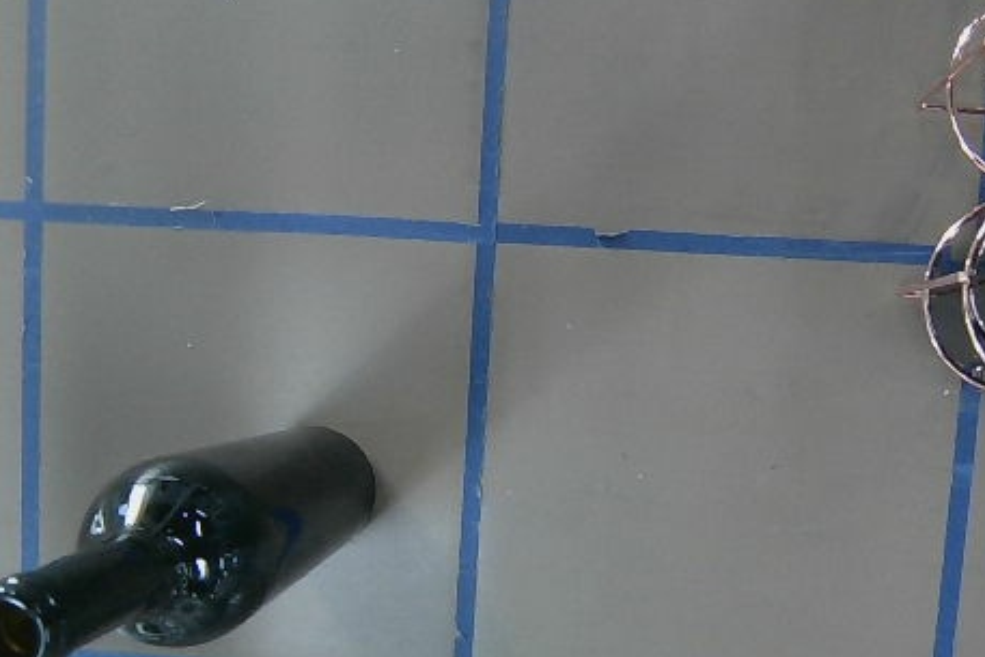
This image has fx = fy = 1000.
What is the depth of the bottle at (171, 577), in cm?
36.9
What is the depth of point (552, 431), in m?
0.510
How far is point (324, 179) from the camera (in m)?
0.507
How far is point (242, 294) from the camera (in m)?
0.516
